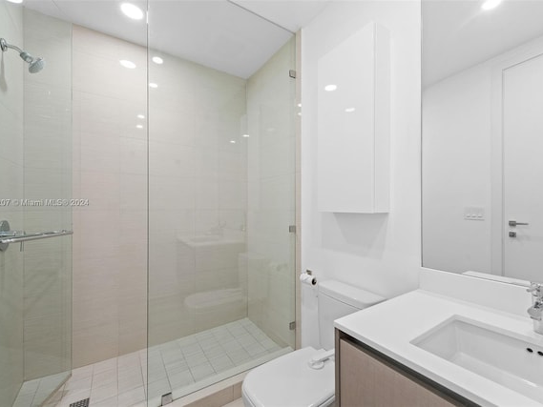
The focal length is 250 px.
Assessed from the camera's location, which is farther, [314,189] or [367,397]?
[314,189]

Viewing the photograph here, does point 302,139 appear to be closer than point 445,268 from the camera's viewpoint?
No

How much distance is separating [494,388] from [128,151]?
231 centimetres

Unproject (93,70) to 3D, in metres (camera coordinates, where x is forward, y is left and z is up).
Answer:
(1.86, 1.34, 1.01)

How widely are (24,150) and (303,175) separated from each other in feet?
5.56

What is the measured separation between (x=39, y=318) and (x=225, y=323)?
1.12 meters

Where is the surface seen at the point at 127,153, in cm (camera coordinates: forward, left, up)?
(196, 114, 39)

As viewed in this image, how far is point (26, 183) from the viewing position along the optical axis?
140 cm

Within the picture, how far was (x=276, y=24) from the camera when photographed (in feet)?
5.93

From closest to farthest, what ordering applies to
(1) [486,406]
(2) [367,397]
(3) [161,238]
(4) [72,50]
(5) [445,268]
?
1. (1) [486,406]
2. (2) [367,397]
3. (5) [445,268]
4. (3) [161,238]
5. (4) [72,50]

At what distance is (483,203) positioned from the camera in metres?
0.96

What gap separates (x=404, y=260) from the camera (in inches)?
46.7

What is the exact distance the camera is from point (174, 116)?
1526mm

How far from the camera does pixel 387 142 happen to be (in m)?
1.23

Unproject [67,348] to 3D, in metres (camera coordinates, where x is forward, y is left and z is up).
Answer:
(1.69, 1.40, -0.99)

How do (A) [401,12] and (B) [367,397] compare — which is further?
(A) [401,12]

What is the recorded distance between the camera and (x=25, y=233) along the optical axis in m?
1.35

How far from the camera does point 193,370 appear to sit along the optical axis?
1484 millimetres

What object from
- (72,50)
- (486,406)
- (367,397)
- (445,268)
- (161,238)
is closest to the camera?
(486,406)

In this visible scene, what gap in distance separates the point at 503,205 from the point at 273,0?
1696 mm

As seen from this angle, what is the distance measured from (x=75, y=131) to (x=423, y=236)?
7.63 ft

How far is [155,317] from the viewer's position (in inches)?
56.9

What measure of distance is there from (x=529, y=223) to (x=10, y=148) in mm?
2313
